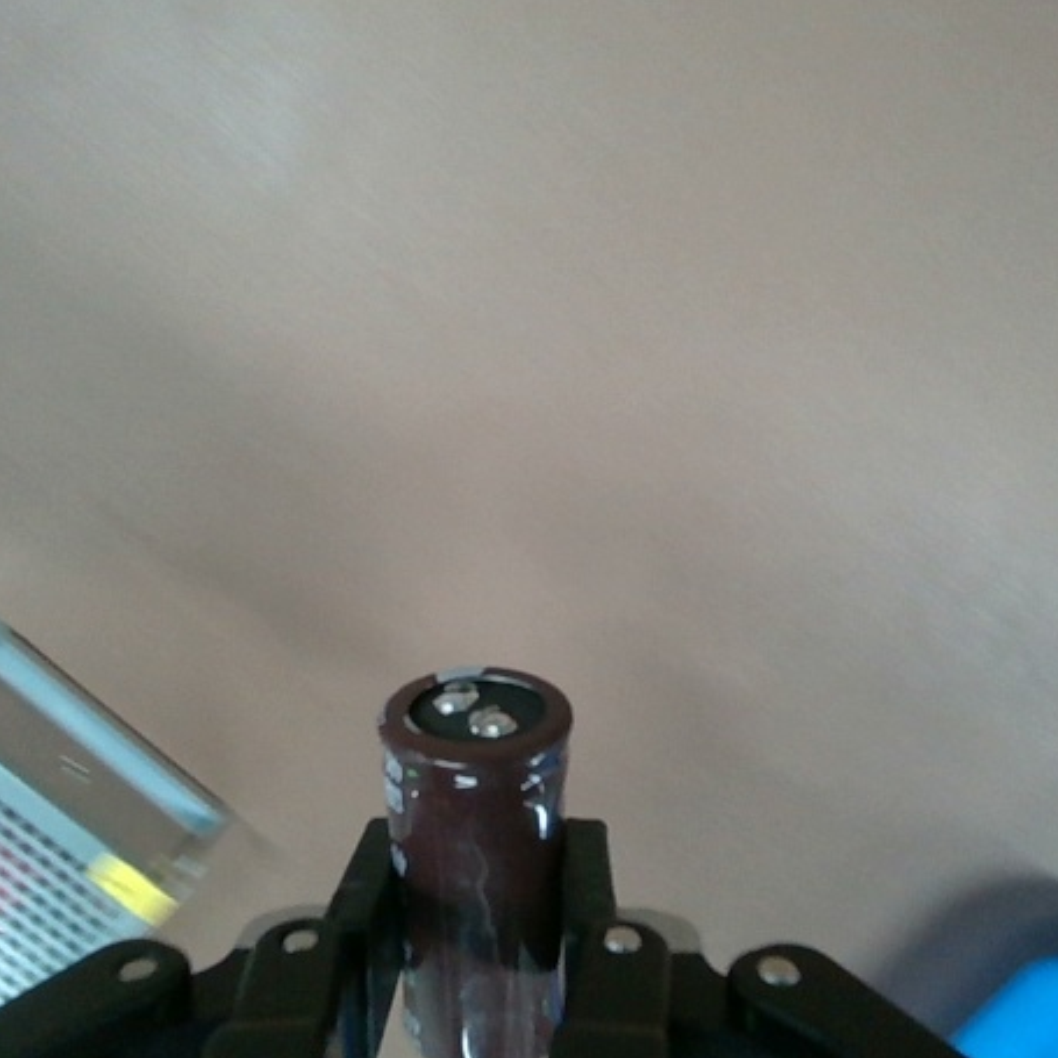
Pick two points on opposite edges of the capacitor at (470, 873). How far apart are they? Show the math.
True size: about 2.5 cm
Endpoints: (398, 873), (556, 873)
Size in pixels = 556 - 398 = 158 px
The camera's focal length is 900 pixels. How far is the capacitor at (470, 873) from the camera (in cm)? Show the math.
Depth = focal length * true size / size in pixels = 900 * 2.5 / 158 = 14.2 cm
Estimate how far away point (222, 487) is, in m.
0.252
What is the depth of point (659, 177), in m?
0.230
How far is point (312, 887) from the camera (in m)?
0.283
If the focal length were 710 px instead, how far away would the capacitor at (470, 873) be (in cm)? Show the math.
Depth = focal length * true size / size in pixels = 710 * 2.5 / 158 = 11.2 cm
